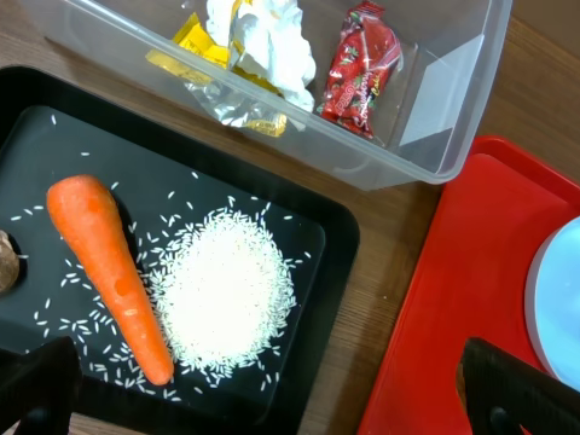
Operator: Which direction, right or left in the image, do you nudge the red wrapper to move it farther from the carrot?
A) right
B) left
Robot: A
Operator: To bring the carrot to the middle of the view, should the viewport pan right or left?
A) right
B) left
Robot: B
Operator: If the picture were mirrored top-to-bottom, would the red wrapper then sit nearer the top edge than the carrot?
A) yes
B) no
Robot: B
